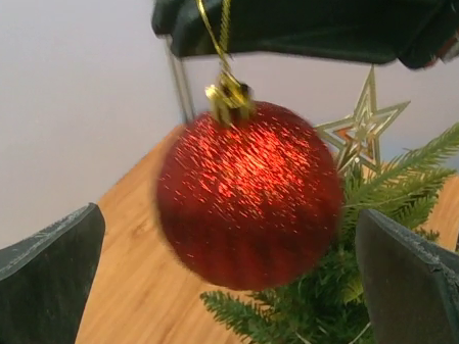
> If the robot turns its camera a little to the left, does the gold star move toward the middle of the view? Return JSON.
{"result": "no"}
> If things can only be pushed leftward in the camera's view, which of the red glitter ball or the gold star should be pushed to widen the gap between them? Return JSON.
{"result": "the red glitter ball"}
